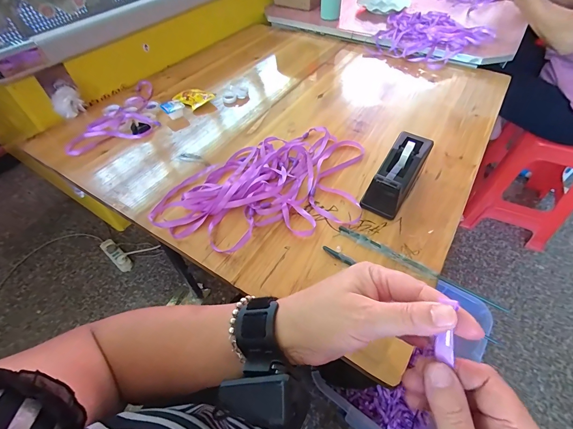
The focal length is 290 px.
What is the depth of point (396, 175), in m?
0.457
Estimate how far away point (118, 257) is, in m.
1.265
